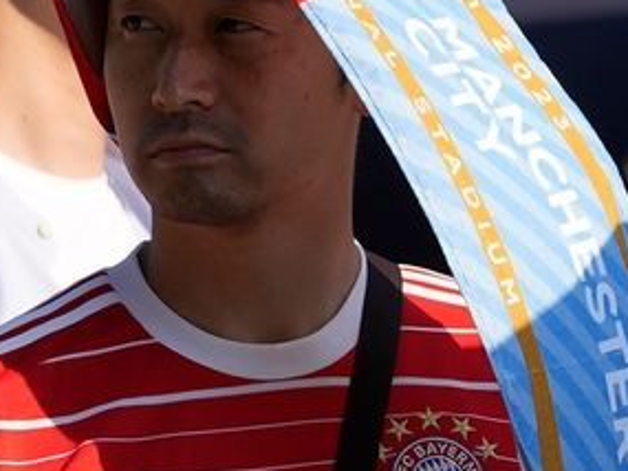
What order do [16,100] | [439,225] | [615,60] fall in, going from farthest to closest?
1. [615,60]
2. [16,100]
3. [439,225]

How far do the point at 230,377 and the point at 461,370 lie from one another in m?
0.32

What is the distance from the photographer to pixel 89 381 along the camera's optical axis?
6.35 m

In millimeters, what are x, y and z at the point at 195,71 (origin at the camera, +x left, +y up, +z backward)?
(121, 167, -6353)

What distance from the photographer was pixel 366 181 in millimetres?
11189

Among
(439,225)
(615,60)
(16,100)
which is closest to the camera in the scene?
(439,225)

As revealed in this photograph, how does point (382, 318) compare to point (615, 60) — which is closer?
point (382, 318)

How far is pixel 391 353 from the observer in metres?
6.54

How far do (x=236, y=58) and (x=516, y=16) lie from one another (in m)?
6.98

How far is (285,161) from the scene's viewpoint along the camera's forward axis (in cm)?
652

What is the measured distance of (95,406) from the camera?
6319 mm

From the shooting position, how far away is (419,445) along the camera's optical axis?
643 cm

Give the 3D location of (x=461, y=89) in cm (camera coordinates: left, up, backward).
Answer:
(-14, 14, -606)

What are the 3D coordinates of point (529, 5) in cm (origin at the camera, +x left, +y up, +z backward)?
(-47, 50, -1362)

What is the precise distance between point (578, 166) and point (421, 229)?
482 cm

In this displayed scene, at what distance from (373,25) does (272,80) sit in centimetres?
47

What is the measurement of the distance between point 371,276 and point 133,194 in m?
1.38

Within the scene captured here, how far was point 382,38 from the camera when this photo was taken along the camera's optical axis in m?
5.98

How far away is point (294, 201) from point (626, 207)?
1.38 feet

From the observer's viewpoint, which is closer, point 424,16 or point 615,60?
point 424,16

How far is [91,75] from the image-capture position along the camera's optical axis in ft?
22.4

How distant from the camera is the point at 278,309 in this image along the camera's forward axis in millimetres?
6540

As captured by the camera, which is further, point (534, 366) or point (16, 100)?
point (16, 100)
